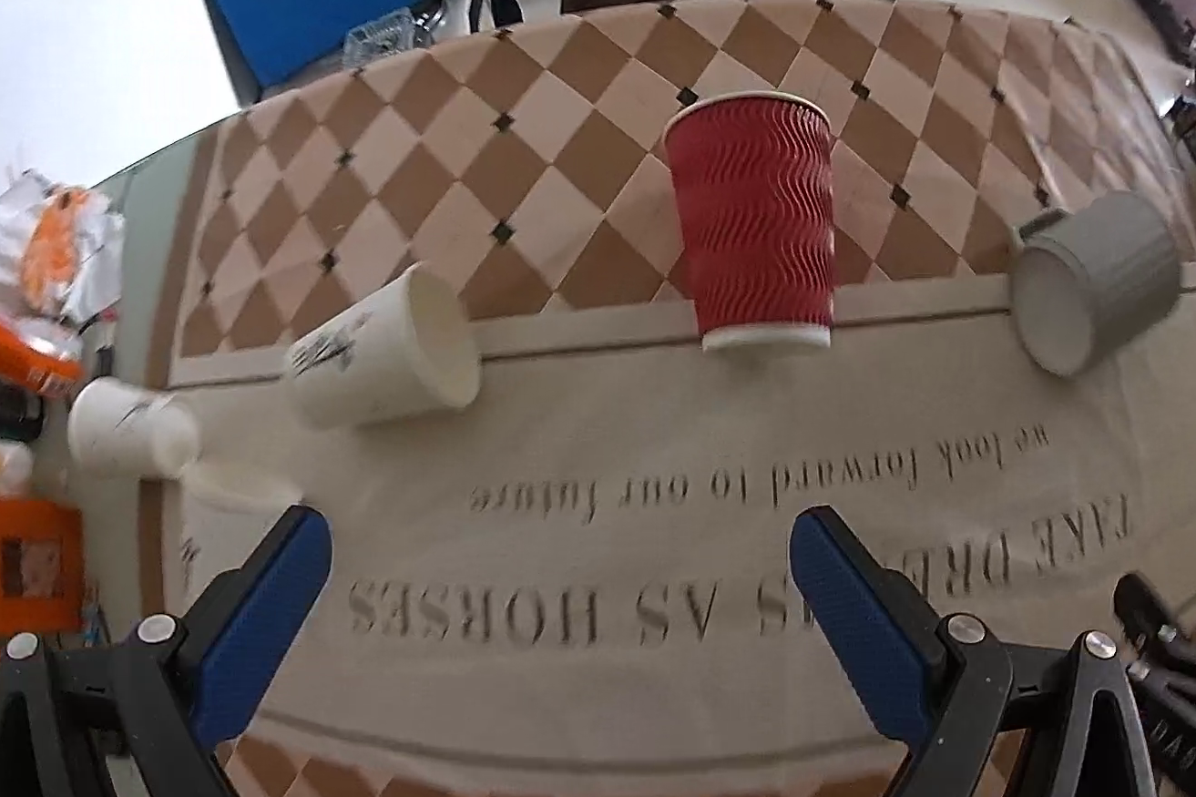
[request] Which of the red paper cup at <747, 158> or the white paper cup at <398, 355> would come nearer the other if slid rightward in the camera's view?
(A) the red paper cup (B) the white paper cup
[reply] B
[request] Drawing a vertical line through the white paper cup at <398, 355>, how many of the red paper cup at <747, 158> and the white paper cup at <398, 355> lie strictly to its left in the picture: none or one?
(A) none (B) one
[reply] A
